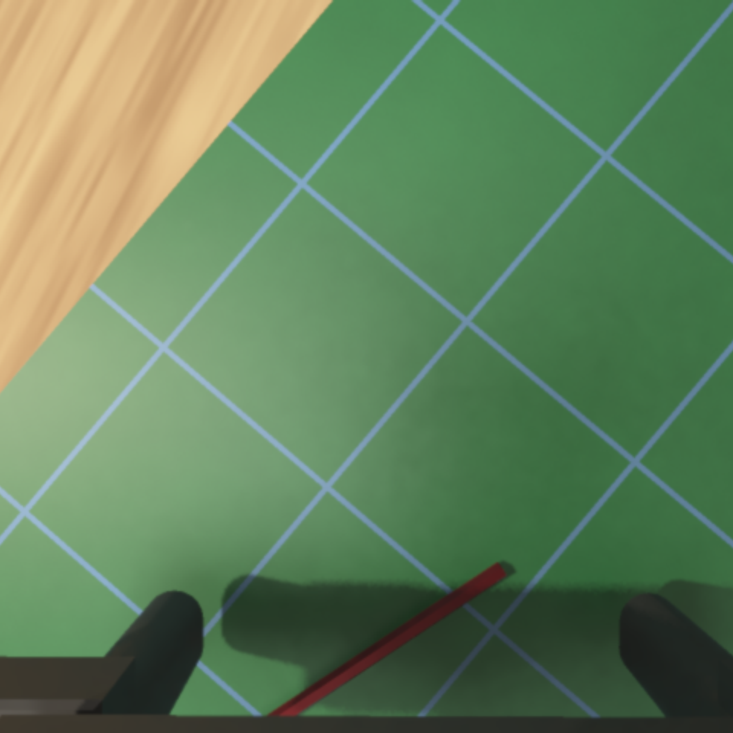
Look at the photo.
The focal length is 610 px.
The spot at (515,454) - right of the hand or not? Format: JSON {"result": true}
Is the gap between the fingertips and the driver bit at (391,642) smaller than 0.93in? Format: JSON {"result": true}
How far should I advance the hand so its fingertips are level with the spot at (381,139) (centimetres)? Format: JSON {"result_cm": 2.1}
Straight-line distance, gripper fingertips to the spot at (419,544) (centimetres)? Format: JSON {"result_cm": 2.2}
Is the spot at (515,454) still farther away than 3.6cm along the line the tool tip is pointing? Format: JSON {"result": false}
